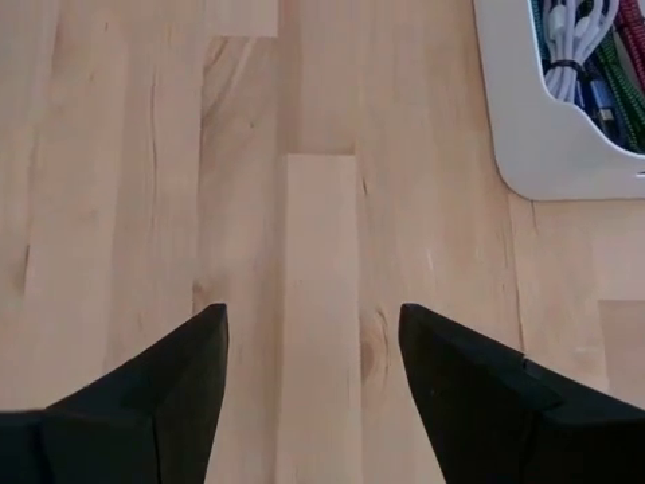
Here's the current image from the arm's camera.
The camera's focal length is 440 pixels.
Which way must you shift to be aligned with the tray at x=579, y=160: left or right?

right

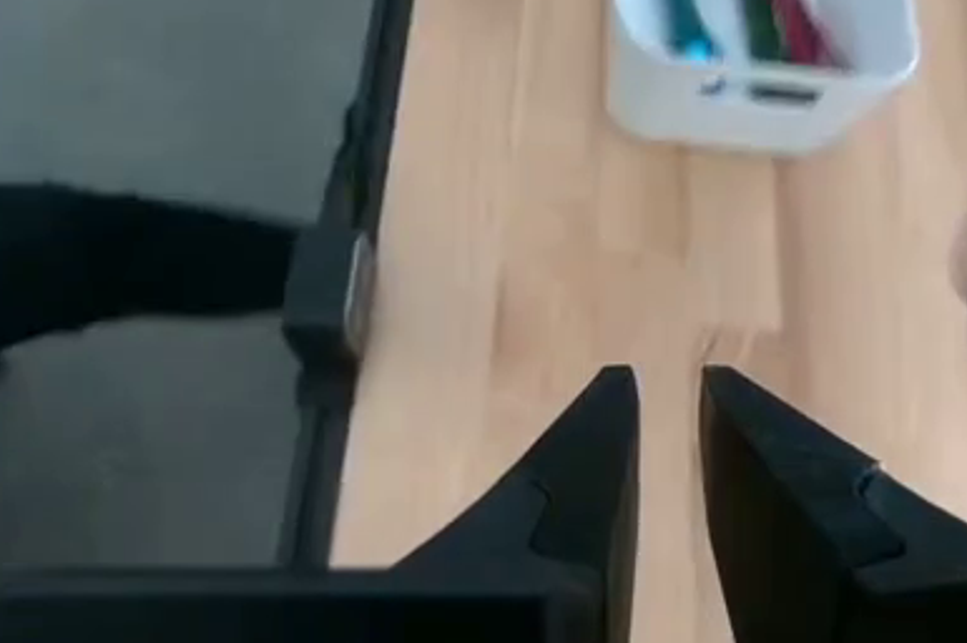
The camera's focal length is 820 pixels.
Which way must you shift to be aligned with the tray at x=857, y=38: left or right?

right

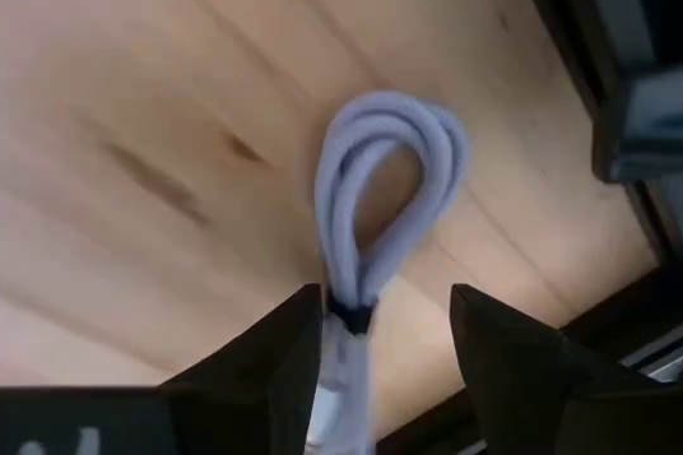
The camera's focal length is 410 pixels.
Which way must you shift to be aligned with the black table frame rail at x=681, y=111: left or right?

right

